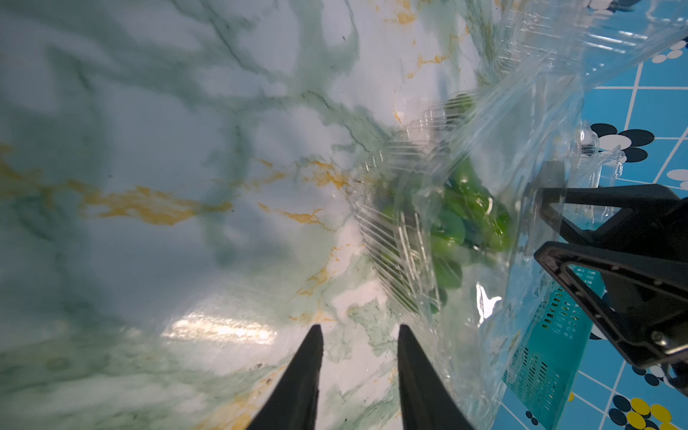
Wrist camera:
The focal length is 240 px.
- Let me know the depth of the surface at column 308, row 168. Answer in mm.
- 115 mm, roughly.
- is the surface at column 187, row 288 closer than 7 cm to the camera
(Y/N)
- N
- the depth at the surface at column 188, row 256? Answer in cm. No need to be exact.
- About 9 cm from the camera.
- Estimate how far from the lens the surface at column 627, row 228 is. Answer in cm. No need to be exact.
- Its depth is about 17 cm.
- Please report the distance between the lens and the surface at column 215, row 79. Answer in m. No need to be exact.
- 0.08 m, roughly.
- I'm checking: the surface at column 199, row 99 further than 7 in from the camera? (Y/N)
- N
